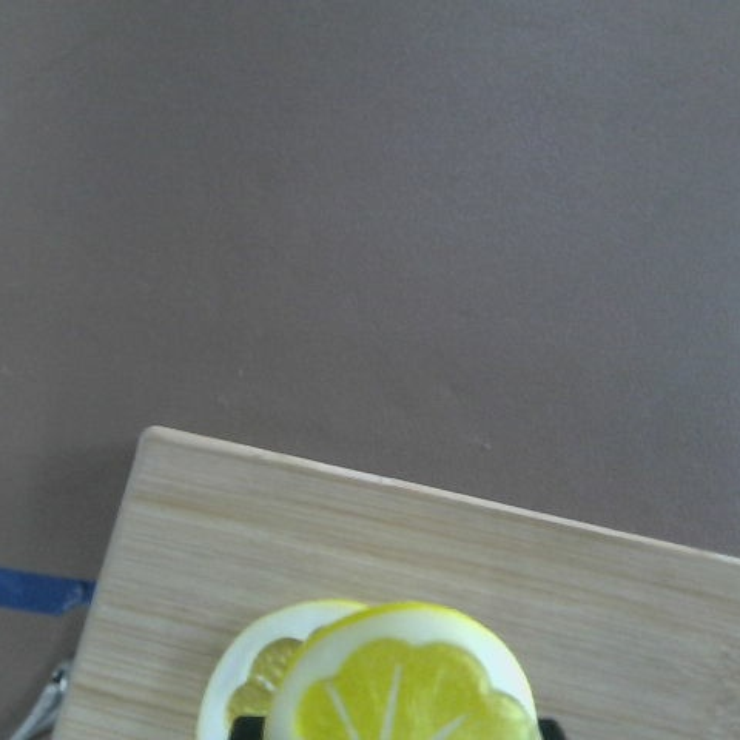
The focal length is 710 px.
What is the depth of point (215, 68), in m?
0.234
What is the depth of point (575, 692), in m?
0.170
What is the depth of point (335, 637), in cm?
13.2
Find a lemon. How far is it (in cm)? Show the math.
Location: (396, 671)
Edge pixels: (285, 671), (521, 671)
Span in pixels = 521 - 285 = 236 px
Physical span ≈ 4.4 cm
Distance = focal length · physical span / span in pixels = 710 · 4.4 / 236 = 13.2 cm
